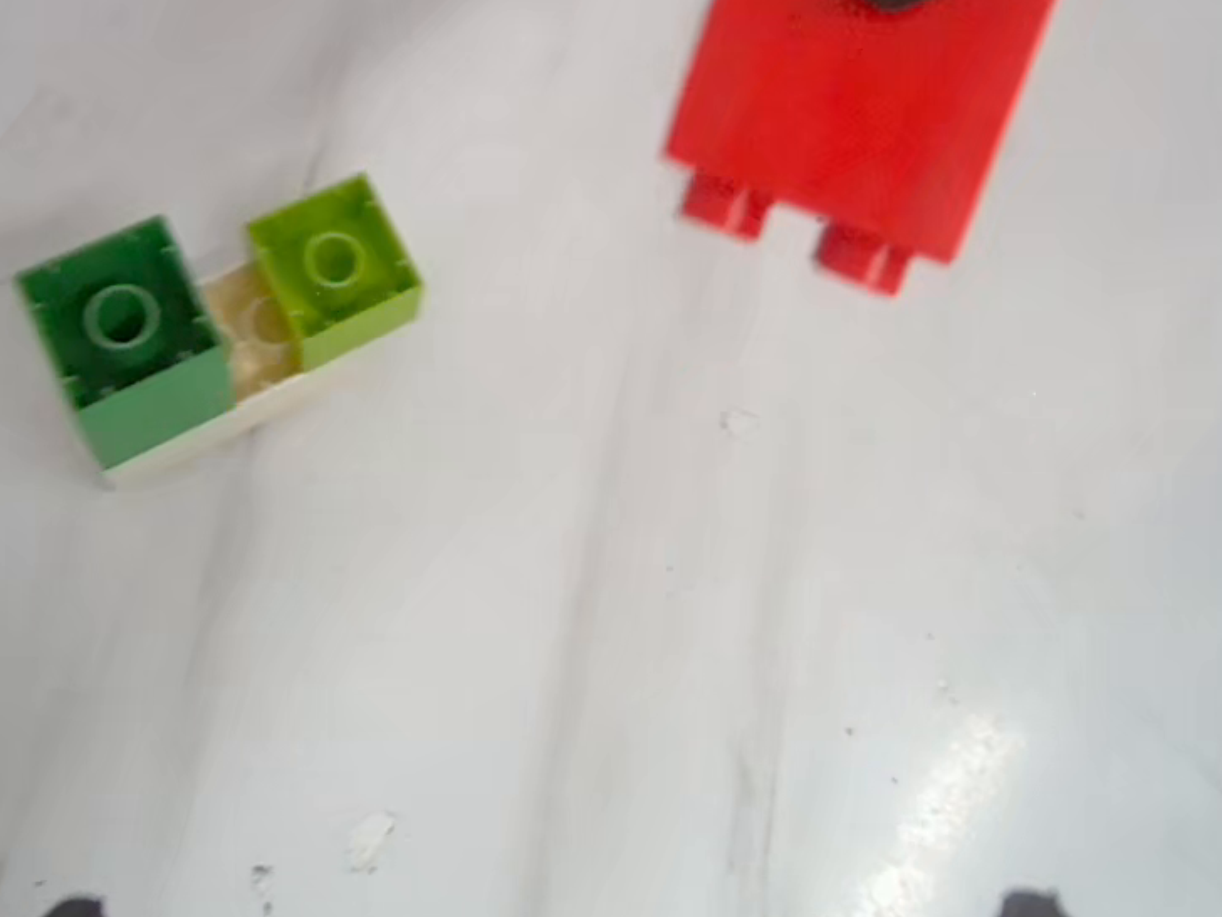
Q: Can I get the width of the lime green brick near (331,256)? A rough figure will do. Tell me briefly.
A: It's about 3 centimetres across.
Q: How far from the camera would you say the lime green brick near (331,256) is? A rough figure will do. Tell me briefly.
A: Somewhere near 26 centimetres.
